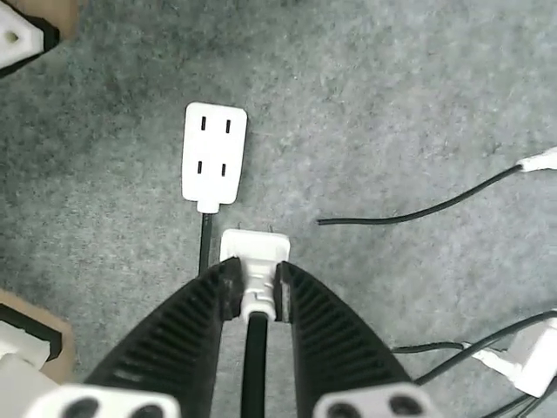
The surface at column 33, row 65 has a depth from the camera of 19.0 cm.
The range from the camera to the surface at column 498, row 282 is 27.7 cm.
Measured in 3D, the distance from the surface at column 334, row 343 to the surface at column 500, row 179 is 20.3 cm.
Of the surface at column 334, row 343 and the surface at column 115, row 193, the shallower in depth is the surface at column 334, row 343.
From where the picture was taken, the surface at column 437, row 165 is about 23.7 cm away.
